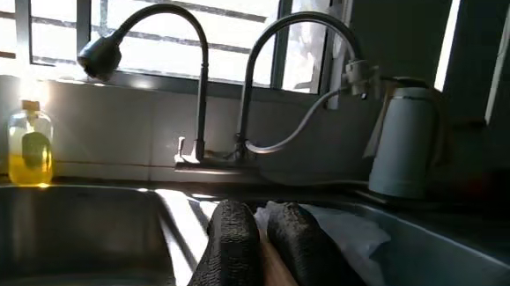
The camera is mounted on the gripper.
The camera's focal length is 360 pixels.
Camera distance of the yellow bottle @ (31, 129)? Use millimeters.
625 mm

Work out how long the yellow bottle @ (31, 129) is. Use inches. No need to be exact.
6 in

